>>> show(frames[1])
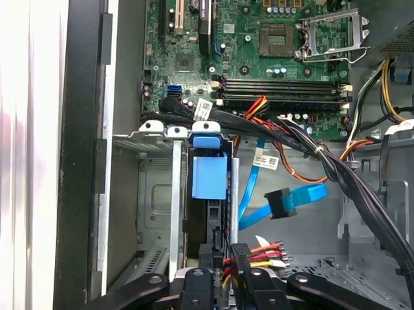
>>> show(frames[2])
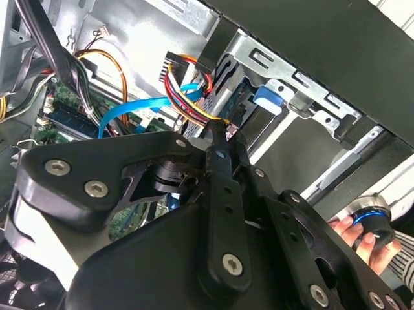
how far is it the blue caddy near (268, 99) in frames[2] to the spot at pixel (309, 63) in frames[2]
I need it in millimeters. 29 mm
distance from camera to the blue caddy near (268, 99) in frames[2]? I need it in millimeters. 140 mm
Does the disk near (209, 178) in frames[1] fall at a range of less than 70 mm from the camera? No
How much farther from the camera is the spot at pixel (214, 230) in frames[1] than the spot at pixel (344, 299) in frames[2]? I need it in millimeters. 81 mm
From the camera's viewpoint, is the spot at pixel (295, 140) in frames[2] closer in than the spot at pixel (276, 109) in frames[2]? No
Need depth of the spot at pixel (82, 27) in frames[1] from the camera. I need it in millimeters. 146 mm
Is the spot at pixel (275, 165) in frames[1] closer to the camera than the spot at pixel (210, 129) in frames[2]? No
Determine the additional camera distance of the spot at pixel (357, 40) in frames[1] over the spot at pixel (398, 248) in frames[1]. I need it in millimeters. 98 mm
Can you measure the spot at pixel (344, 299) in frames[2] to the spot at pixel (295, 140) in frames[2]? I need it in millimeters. 178 mm
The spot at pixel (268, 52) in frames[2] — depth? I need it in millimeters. 120 mm
